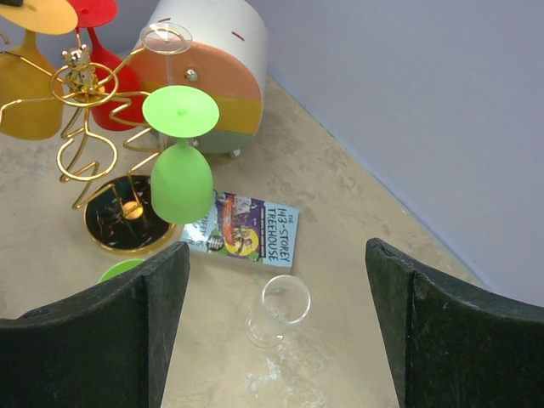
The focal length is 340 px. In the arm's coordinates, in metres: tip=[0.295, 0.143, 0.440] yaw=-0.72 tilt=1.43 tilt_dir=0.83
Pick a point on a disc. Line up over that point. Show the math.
Disc: at (180, 110)
Spot straight below the gripper: (225, 359)
Gap right in the picture ≈ -0.078 m
Gap up in the picture ≈ 0.200 m
Picture right, in the arm's axes = (cos(yaw), sin(yaw)) = (cos(-0.72), sin(-0.72)) = (0.752, -0.659)
Picture up, in the arm's axes = (-sin(yaw), cos(yaw)) = (0.659, 0.752)
Move = gap right × picture right + gap up × picture up = -0.078 × (0.752, -0.659) + 0.200 × (0.659, 0.752) = (0.073, 0.202) m
New position = tip + move = (0.295, 0.143) + (0.073, 0.202) = (0.368, 0.345) m
Length of the move = √(0.073² + 0.202²) = 0.215 m
Already lined up (within 0.02 m)? 0.215 ≥ 0.02, so no
